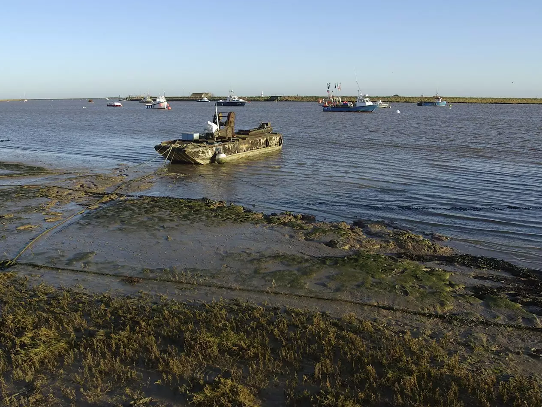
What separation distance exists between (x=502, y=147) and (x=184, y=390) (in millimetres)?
33913

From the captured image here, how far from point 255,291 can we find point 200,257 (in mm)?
2096

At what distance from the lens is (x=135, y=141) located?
34.7 m

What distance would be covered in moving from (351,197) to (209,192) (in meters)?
5.91

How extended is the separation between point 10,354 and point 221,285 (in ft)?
11.9

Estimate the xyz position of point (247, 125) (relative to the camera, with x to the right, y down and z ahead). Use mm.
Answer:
(-3559, -11613, 58417)

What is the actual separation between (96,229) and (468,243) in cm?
1026

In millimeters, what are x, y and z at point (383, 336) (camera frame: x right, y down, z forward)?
(1682, 1993, 6027)

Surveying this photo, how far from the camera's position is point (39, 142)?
3339 centimetres

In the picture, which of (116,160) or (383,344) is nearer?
(383,344)

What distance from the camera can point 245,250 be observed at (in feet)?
31.1

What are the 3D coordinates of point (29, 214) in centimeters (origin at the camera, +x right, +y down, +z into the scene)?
(-757, 34, 1183)

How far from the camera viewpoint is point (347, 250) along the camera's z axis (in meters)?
9.95

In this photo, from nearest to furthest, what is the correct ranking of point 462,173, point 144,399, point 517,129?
point 144,399 → point 462,173 → point 517,129

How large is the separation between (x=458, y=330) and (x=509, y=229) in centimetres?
721

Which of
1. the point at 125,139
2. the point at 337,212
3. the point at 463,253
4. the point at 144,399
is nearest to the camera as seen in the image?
the point at 144,399

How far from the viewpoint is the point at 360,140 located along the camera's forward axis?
122 feet

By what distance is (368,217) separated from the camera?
1339 centimetres

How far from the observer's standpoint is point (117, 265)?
8336 mm

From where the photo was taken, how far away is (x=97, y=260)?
8540 millimetres

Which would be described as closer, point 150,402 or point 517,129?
point 150,402

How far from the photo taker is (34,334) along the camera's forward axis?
5.43 metres

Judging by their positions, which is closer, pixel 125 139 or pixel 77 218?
pixel 77 218
